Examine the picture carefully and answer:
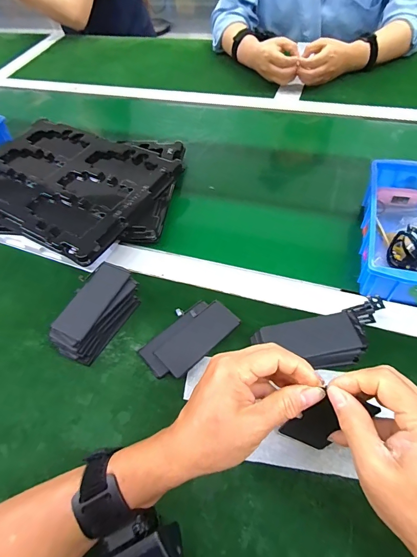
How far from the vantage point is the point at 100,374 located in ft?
1.248

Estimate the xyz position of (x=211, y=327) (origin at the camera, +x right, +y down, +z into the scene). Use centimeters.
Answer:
(0.3, 5.8, 39.6)

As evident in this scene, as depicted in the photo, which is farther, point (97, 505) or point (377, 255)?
point (377, 255)

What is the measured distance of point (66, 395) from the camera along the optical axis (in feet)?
1.202

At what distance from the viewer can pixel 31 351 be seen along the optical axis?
408mm

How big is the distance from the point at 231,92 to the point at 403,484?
76.7 cm

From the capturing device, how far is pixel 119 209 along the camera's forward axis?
48.3 cm

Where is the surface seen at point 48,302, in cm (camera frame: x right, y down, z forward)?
(-20.7, 3.2, 44.2)

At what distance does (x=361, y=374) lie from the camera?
238mm

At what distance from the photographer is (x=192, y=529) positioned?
0.290 m

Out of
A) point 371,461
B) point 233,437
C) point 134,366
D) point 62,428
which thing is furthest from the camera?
point 134,366

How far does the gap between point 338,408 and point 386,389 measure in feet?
0.120

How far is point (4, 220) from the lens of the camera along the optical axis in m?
0.507

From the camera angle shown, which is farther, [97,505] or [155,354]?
[155,354]

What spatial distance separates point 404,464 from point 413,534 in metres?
0.039

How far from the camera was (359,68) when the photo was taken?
73.9cm

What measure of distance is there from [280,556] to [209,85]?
84.6 cm

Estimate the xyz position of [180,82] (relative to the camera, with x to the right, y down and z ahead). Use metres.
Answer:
(-0.067, -0.470, 0.816)

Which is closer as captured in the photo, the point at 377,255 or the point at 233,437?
the point at 233,437

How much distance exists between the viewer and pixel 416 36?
2.439 ft

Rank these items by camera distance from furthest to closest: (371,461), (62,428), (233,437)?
(62,428)
(233,437)
(371,461)

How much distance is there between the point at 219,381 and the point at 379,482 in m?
0.116

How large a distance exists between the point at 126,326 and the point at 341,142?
1.628ft
